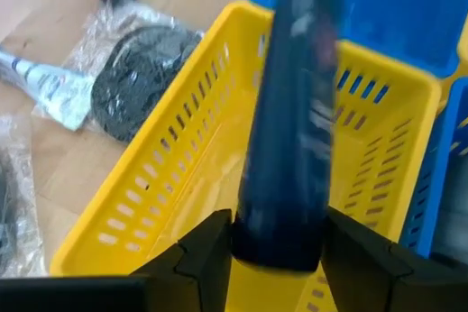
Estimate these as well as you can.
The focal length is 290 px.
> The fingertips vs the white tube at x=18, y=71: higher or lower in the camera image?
The fingertips are lower in the camera image.
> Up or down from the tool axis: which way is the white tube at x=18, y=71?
You'd move up.
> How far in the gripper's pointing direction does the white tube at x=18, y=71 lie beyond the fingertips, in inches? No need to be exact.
That'd be 3 inches.
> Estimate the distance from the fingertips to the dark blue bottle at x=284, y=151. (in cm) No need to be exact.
I estimate 4 centimetres.
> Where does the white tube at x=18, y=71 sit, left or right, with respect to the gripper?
For the white tube at x=18, y=71, it's left.
